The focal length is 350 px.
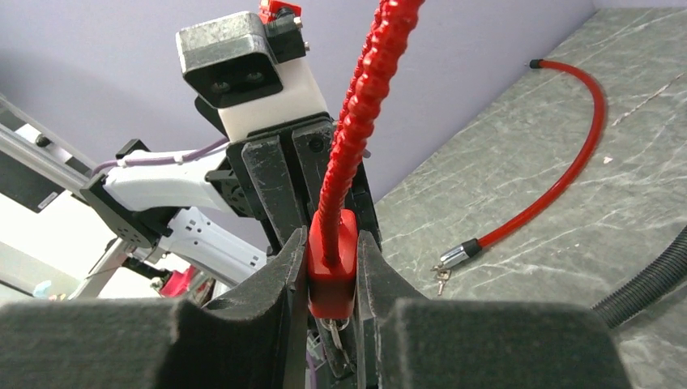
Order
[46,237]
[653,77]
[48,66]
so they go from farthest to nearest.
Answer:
[46,237] > [48,66] > [653,77]

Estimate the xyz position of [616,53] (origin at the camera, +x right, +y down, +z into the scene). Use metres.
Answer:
(0.447, -0.233, 0.584)

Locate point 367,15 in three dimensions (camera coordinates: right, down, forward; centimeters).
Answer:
(3.3, -33.8, 66.9)

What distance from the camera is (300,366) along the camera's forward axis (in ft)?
0.293

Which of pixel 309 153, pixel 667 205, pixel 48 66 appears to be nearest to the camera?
pixel 309 153

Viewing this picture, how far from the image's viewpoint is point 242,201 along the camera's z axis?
33.2 cm

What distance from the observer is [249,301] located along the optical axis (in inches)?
2.96

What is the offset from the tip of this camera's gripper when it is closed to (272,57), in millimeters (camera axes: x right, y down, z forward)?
(-32, -86, 24)

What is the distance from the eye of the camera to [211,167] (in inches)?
13.89

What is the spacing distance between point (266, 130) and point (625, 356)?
1.246ft

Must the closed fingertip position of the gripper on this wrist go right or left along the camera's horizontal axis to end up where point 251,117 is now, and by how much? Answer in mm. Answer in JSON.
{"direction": "left", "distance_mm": 52}

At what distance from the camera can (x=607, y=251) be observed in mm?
395

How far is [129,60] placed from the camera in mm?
686

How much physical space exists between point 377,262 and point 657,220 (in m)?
0.429

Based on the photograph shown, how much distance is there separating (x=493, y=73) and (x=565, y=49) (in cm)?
13.5

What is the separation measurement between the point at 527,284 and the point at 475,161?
28.6 centimetres

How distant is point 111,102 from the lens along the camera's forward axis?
0.717 m

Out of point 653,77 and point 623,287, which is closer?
point 623,287

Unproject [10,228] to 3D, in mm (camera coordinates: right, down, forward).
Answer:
(-2518, 267, 2580)

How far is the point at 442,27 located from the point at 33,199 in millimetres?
965

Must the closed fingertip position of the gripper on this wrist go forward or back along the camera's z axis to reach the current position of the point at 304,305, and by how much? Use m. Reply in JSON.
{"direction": "back", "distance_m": 0.059}

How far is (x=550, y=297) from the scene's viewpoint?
408mm

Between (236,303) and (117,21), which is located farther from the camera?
(117,21)

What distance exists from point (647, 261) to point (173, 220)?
56.7 cm

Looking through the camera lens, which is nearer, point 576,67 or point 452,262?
point 452,262

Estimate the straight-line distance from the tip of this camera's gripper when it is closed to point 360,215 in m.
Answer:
0.070

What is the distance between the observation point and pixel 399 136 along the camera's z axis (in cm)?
78.8
